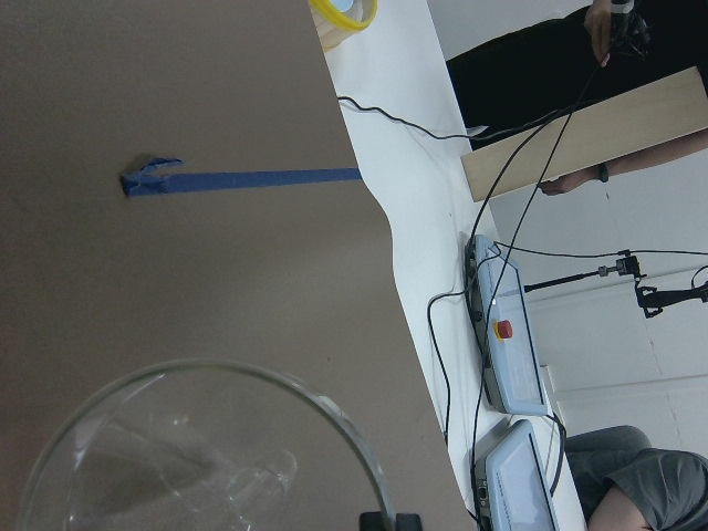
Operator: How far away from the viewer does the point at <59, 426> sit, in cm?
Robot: Roughly 18.4 cm from the viewpoint.
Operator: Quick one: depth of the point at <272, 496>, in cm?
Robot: I'd say 24.9 cm.
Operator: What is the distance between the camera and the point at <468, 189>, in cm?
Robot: The depth is 93.4 cm.
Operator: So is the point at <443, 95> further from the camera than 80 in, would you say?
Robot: no
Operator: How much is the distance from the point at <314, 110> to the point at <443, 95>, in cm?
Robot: They're about 63.5 cm apart.
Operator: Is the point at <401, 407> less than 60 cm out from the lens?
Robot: yes
